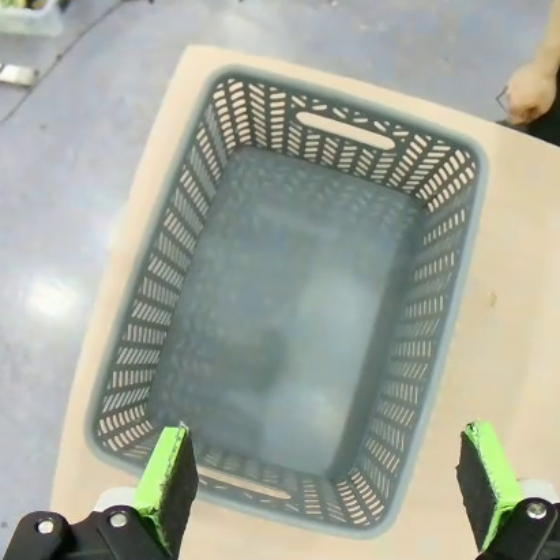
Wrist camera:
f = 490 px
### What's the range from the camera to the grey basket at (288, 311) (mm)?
451 millimeters

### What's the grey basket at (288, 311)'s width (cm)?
22.4 centimeters

